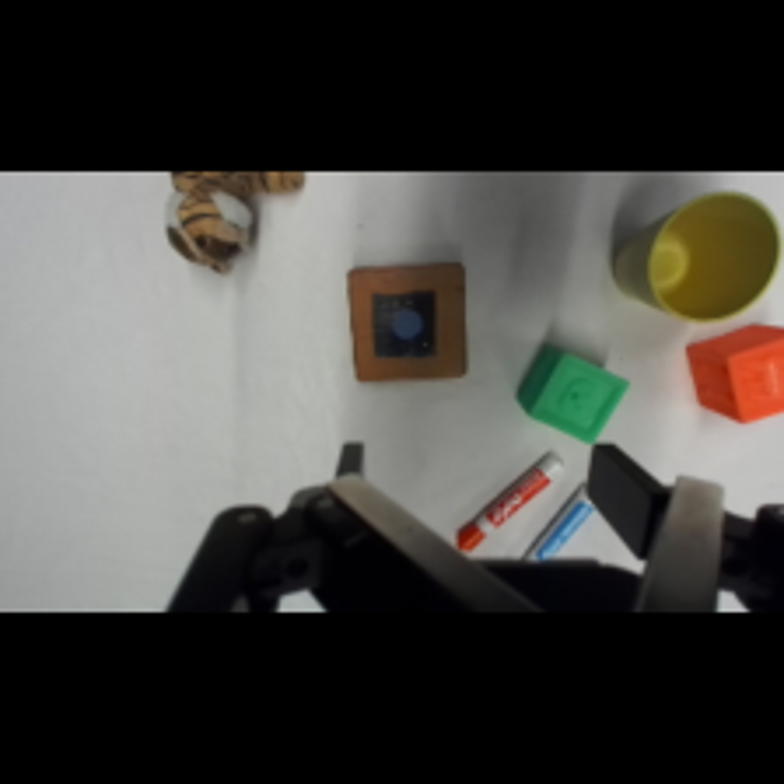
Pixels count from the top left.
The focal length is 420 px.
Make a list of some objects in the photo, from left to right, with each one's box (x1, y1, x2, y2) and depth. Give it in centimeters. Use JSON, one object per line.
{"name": "tiger plush toy", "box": [168, 172, 304, 273], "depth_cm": 30.4}
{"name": "brown square coaster", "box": [350, 262, 466, 382], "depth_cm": 32.6}
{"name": "red marker", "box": [458, 452, 564, 553], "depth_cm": 37.7}
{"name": "green cube block", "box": [518, 346, 630, 444], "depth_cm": 32.0}
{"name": "blue marker", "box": [525, 486, 595, 564], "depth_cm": 38.3}
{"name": "yellow cup", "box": [612, 192, 780, 322], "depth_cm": 31.3}
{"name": "orange cube block", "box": [686, 326, 784, 424], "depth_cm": 30.9}

